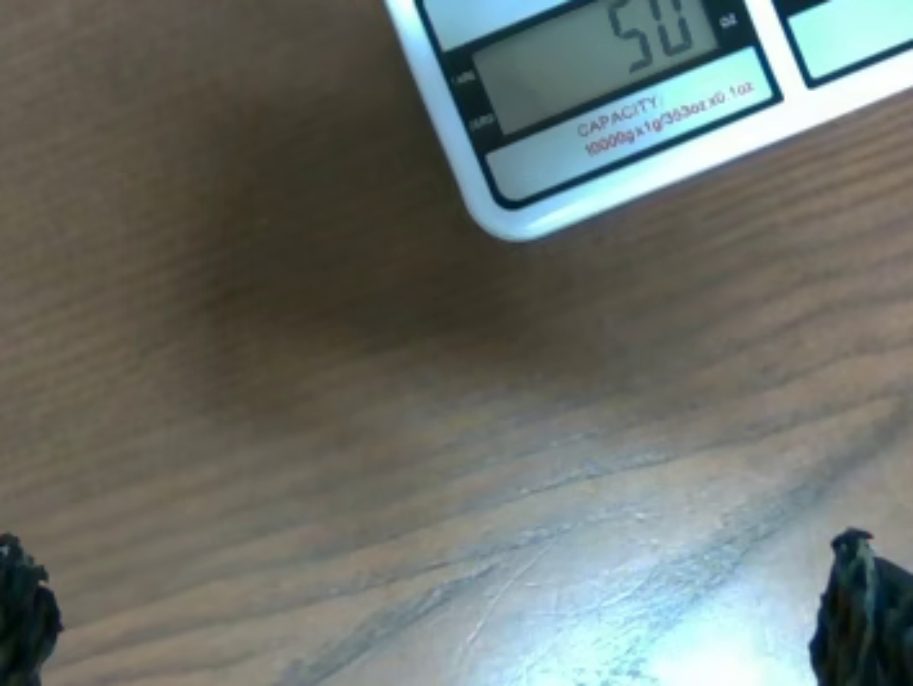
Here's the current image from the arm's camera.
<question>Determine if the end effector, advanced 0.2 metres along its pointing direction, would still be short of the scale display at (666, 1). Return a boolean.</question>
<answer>False</answer>
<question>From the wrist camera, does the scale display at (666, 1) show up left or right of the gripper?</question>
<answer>right</answer>
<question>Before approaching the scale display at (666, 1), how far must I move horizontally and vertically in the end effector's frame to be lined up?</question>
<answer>Right 0.052 metres; up 0.052 metres</answer>
